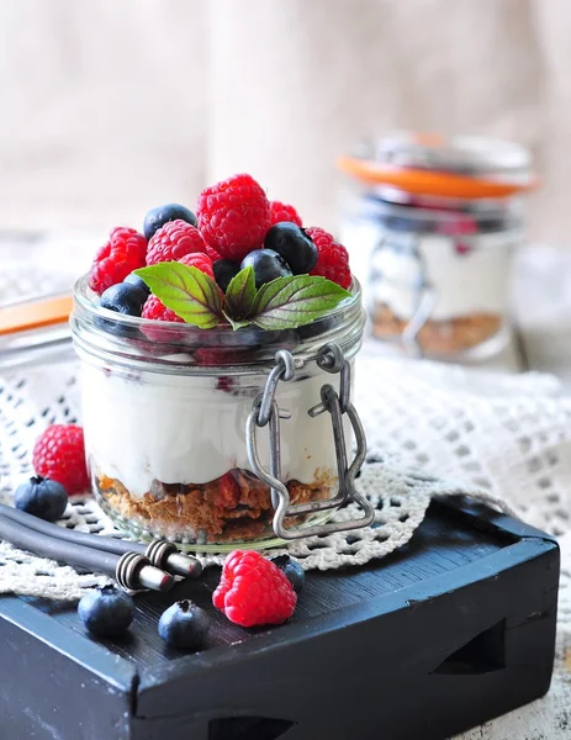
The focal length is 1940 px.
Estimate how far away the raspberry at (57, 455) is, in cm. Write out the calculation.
Endpoints: (69, 423), (69, 496)
Physical span: about 2.4 cm
Apparent span = 496 - 423 = 73 px
Distance = focal length * physical span / apparent span = 1940 * 2.4 / 73 = 63.8 cm
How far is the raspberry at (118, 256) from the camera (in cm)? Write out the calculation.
Endpoints: (139, 232), (97, 293)
Physical span: about 2.3 cm
Apparent span = sqrt((139 - 97)^2 + (293 - 232)^2) = 74 px
Distance = focal length * physical span / apparent span = 1940 * 2.3 / 74 = 60.3 cm
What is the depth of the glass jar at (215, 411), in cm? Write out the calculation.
Endpoints: (82, 424), (362, 426)
Physical span: about 8.4 cm
Apparent span = sqrt((362 - 82)^2 + (426 - 424)^2) = 280 px
Distance = focal length * physical span / apparent span = 1940 * 8.4 / 280 = 58.2 cm
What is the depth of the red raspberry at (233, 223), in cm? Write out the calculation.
Endpoints: (237, 175), (236, 261)
Physical span: about 2.6 cm
Apparent span = sqrt((237 - 236)^2 + (261 - 175)^2) = 86 px
Distance = focal length * physical span / apparent span = 1940 * 2.6 / 86 = 58.7 cm
